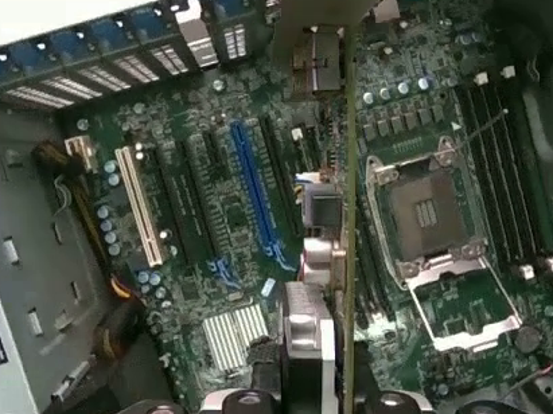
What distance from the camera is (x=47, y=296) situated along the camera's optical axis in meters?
0.291

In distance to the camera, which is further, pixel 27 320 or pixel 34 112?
pixel 34 112

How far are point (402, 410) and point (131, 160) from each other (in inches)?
11.78

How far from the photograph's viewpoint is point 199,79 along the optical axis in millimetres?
378

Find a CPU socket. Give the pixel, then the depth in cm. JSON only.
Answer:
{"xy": [428, 210], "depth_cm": 39.0}

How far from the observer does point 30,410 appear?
0.245 metres

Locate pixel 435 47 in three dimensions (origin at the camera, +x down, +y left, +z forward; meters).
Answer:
(-0.116, -0.115, 0.382)

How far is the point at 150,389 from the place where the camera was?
0.341m

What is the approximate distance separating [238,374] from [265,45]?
0.238m

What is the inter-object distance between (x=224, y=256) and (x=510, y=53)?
10.08 inches

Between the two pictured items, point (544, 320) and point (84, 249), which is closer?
point (84, 249)

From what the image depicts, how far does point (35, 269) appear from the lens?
0.936 feet

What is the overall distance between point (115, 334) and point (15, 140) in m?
0.129

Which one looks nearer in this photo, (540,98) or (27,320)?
(27,320)

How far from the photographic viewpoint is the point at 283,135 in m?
0.383

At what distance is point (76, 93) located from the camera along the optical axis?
1.099 ft

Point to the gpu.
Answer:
(347, 274)

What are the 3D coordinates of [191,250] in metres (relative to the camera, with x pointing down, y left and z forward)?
(0.032, 0.061, 0.386)

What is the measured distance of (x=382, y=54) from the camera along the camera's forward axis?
380mm
